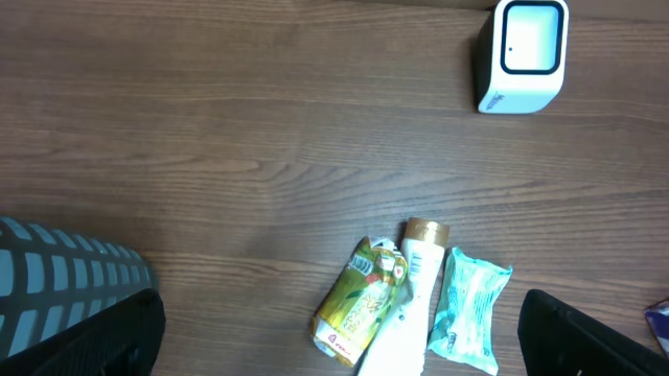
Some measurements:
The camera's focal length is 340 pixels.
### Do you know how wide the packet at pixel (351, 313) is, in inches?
2.6 inches.

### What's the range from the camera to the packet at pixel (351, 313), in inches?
14.2 inches.

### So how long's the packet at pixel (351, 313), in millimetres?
135 millimetres.

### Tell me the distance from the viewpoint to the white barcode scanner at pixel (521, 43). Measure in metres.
0.401 metres.

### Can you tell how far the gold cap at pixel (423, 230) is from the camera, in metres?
0.376 metres.

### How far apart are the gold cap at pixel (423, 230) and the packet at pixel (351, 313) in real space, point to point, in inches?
4.7 inches.

